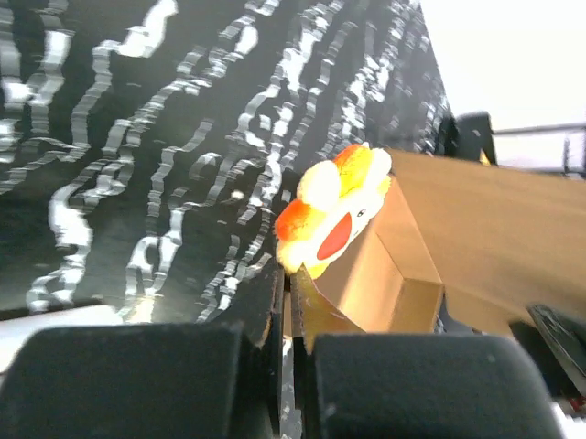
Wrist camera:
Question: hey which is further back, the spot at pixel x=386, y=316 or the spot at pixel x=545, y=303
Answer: The spot at pixel x=386, y=316

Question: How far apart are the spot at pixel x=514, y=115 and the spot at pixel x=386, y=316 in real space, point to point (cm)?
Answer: 48.3 centimeters

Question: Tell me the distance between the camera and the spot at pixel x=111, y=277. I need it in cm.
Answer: 21.1 centimeters

